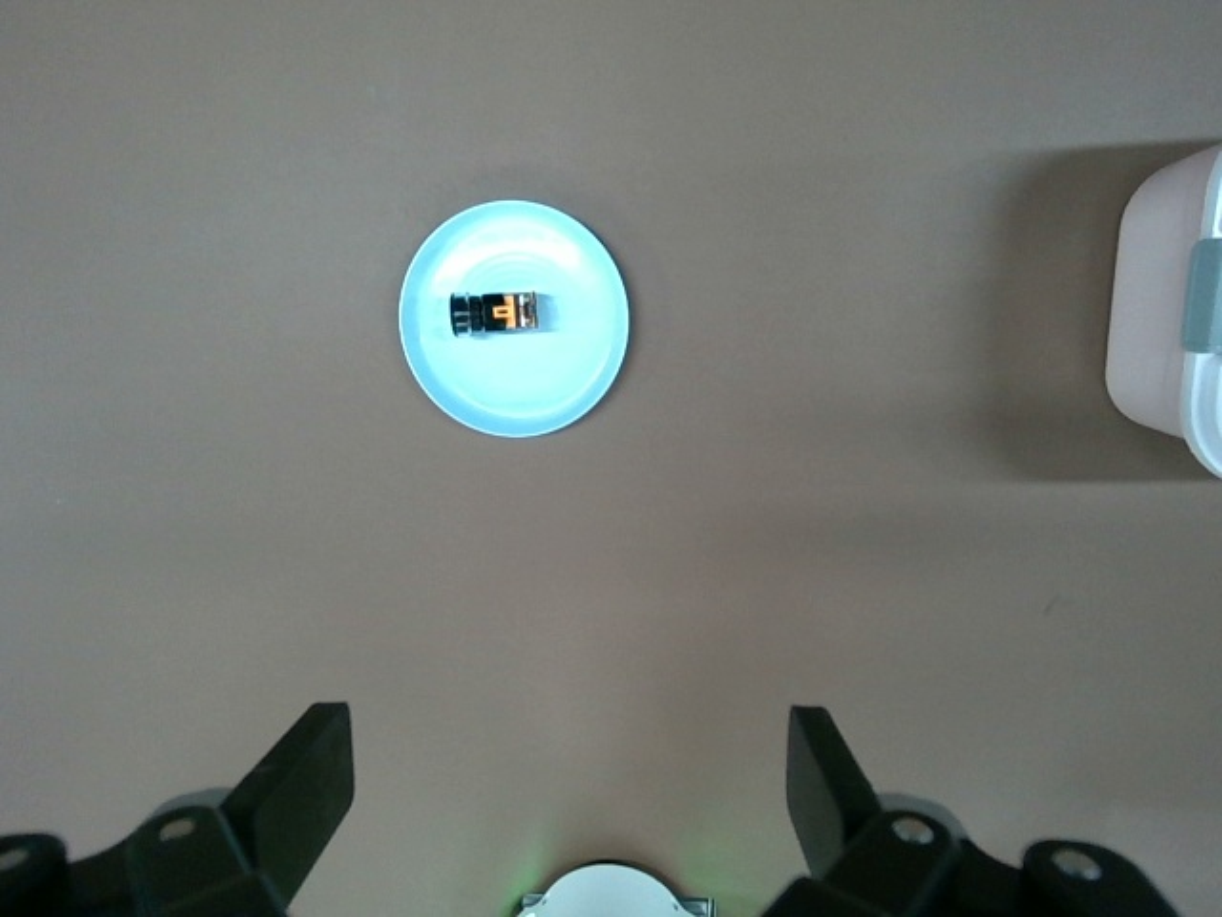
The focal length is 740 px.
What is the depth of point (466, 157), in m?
0.579
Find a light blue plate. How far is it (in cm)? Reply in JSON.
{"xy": [510, 383], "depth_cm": 60.9}
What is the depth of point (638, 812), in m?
0.692
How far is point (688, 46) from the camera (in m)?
0.551
